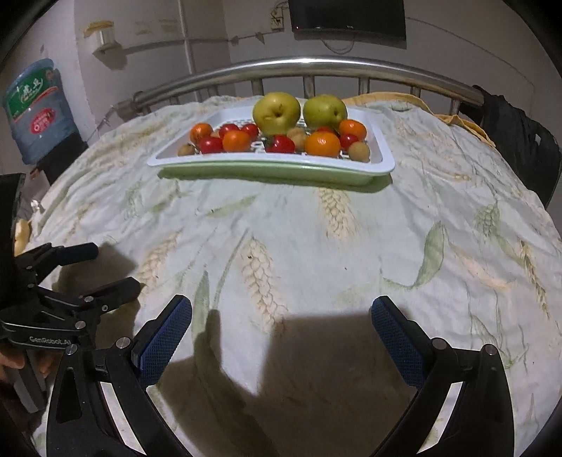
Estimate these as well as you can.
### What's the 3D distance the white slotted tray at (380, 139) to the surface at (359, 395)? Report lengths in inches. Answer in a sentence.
A string stretched from the white slotted tray at (380, 139) to the surface at (359, 395) would measure 10.6 inches.

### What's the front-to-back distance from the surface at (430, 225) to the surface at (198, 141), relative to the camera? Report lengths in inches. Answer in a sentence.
Taking the surface at (430, 225) as the reference, the surface at (198, 141) is farther away by 4.9 inches.

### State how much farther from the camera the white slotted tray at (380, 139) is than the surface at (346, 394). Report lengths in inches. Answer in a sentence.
Behind the surface at (346, 394), at a greater camera distance, sits the white slotted tray at (380, 139), by 5.7 inches.

